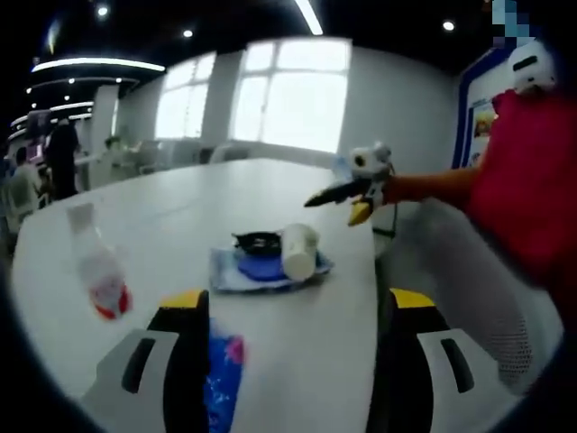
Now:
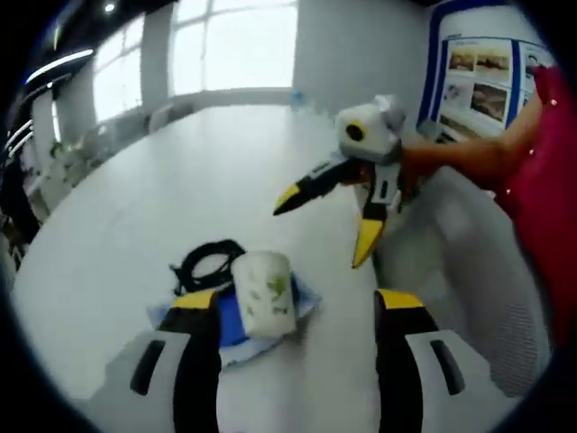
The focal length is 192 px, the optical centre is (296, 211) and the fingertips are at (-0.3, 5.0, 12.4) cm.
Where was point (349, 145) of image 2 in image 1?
[356, 170]
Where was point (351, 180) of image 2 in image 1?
[356, 194]
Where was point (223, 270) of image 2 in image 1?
[268, 246]
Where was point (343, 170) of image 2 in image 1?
[353, 187]
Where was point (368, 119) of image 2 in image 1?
[366, 152]
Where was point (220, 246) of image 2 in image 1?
[269, 235]
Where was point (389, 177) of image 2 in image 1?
[377, 186]
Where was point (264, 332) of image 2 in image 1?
[296, 262]
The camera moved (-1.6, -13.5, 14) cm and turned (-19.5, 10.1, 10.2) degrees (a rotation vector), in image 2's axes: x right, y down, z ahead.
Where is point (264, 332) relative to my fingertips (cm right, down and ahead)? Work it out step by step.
Same point in image 1: (296, 262)
Lens distortion: too large to triangulate
Depth by eye ≈ 15.5 cm
Right of the camera ≈ -3.0 cm
Down from the camera ≈ 11.5 cm
Offset = (right, down, depth) − fingertips = (-3.0, 11.5, 15.5) − (-0.3, 5.0, 12.4) = (-2.7, 6.5, 3.1) cm
Between the fingers? no
